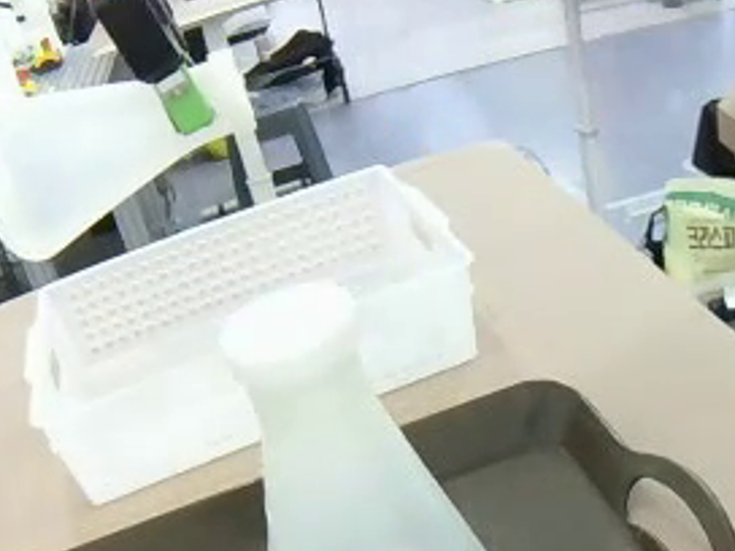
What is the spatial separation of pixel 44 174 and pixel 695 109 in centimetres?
329.7

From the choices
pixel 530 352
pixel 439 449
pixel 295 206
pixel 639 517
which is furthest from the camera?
pixel 295 206

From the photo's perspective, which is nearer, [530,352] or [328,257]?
[530,352]

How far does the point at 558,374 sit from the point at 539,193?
0.918 ft

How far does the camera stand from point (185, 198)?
3.617 metres

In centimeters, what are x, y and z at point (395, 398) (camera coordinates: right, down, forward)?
(1.7, 7.7, 61.6)

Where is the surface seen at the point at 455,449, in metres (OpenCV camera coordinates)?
(0.048, 0.096, 0.533)

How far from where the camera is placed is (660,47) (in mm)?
4243

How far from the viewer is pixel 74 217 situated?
1.847ft

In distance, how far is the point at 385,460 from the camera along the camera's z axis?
37.2 centimetres

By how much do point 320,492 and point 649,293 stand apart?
1.186ft

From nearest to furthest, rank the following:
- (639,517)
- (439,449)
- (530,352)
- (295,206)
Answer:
(639,517)
(439,449)
(530,352)
(295,206)

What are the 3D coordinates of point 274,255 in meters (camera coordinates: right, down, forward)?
(-0.073, -0.017, 0.766)

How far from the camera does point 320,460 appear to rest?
359 mm

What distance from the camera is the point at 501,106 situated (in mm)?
3895

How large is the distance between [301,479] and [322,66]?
4.329 metres

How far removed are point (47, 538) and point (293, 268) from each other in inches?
11.50

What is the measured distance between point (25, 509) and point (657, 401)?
0.413 meters

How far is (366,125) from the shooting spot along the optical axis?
4.069 metres

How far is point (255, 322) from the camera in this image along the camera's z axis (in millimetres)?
362

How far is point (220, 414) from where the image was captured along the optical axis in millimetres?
593

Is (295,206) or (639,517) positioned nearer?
(639,517)
